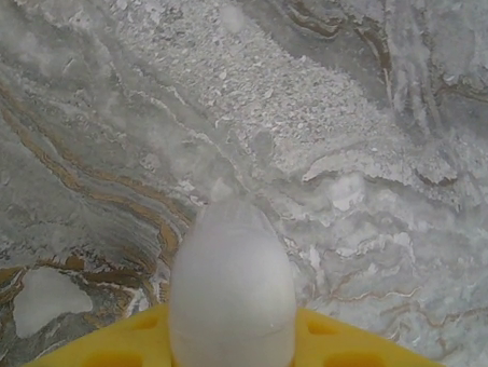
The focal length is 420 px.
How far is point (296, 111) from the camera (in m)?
0.188
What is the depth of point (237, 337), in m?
0.064
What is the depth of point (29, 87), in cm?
13.0
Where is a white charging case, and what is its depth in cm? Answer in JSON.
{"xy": [233, 303], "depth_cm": 6.5}
